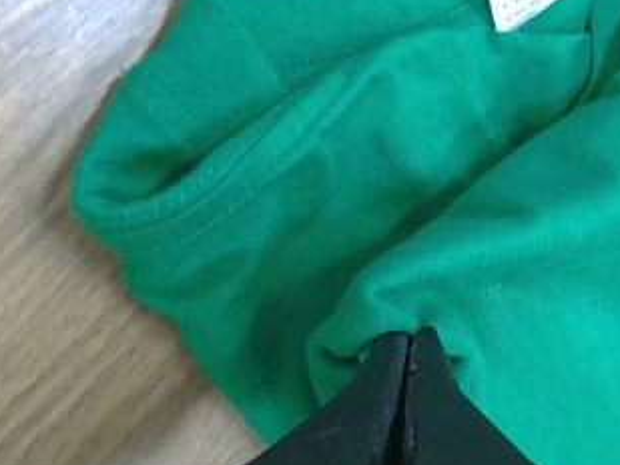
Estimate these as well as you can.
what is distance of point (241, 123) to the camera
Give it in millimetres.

169 millimetres.

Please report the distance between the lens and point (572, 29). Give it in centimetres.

20.7 centimetres.

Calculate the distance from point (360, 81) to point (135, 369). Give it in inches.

3.1 inches.

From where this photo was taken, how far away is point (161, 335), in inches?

6.8 inches.

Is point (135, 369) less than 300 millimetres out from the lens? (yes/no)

Yes.

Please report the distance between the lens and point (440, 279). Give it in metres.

0.171 metres.

